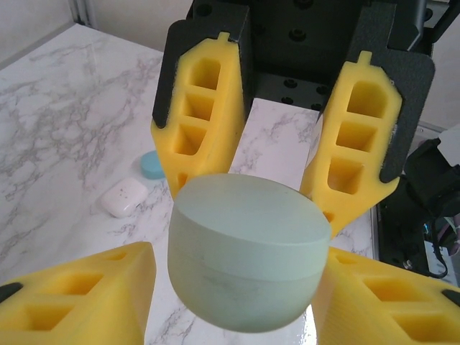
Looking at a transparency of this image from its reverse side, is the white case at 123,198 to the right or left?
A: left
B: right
B
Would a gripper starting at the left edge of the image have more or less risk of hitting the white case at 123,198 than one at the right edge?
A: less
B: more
B
